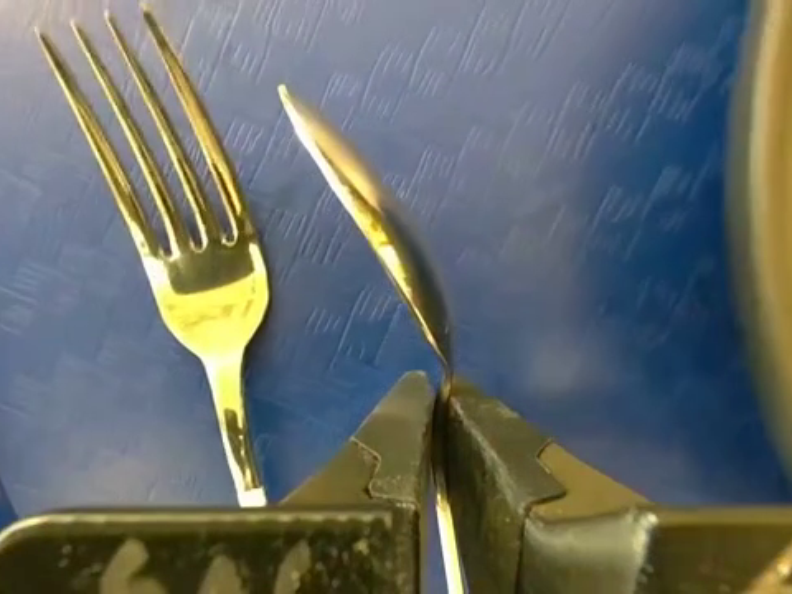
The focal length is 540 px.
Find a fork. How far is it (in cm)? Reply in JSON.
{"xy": [207, 273], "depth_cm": 12.3}
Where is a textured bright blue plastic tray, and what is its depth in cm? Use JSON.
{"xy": [530, 108], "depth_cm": 12.4}
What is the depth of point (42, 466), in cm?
12.8
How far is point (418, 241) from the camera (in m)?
0.123
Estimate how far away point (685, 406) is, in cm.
12.3
